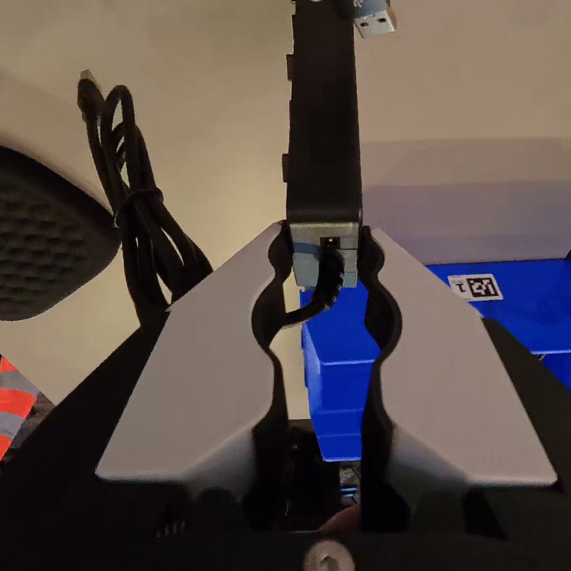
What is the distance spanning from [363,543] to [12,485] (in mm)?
50

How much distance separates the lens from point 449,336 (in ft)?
0.283

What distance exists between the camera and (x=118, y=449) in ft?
0.231

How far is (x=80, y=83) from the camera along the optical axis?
0.845 ft

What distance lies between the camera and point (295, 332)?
467 mm

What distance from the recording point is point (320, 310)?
0.129 m

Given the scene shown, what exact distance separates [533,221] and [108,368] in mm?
356

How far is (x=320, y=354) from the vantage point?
31.7cm

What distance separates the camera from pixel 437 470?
64mm

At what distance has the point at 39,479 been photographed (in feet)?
0.221

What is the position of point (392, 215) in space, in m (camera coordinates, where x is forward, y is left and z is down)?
(0.338, -0.088, -0.057)

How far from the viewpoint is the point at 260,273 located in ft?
0.354

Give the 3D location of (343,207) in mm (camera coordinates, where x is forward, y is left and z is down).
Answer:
(110, -16, -20)

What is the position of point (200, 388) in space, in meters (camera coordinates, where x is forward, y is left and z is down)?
(0.079, 0.014, 0.018)
